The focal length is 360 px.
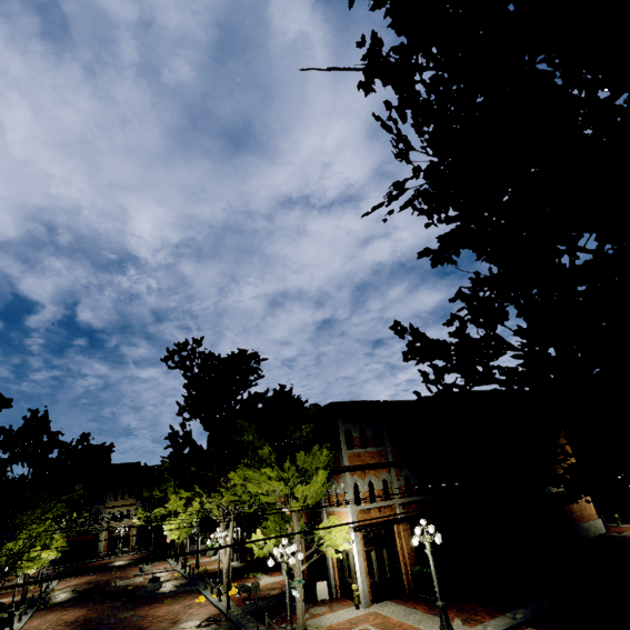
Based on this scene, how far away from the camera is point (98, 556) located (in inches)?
1898

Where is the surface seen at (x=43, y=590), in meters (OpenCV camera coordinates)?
(-22.50, 22.99, 28.37)

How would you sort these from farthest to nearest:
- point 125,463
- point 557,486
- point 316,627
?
point 125,463
point 316,627
point 557,486

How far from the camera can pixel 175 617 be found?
18737mm

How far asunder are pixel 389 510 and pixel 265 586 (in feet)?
34.8

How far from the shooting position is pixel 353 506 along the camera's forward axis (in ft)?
59.3

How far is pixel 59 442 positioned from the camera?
68.9ft

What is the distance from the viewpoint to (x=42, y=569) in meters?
31.5

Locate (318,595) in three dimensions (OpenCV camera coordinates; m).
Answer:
(0.16, 14.83, 18.26)

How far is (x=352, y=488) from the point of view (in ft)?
61.1

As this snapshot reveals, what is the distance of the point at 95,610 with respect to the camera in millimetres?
21920

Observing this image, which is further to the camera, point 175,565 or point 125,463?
point 125,463

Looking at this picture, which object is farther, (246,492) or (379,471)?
(379,471)

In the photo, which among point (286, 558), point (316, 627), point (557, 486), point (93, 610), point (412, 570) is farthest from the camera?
point (93, 610)

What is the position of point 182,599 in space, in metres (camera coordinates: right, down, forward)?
(-8.48, 18.32, 22.04)

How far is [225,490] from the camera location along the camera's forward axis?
22697mm

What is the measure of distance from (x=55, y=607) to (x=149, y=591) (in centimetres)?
674

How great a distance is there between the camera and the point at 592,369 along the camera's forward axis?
212 centimetres

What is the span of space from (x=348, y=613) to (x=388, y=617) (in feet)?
6.39

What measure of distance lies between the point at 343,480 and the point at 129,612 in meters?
15.6

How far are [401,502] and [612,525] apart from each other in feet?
70.0

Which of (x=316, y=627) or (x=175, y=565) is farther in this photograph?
(x=175, y=565)

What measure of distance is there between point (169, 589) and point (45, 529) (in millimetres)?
10498
